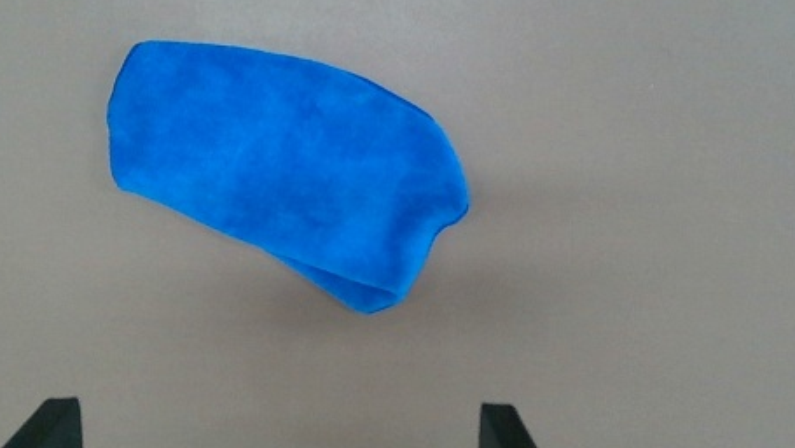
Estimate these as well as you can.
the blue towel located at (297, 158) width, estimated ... 16 cm
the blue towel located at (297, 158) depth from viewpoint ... 55 cm
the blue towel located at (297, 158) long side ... 29 cm
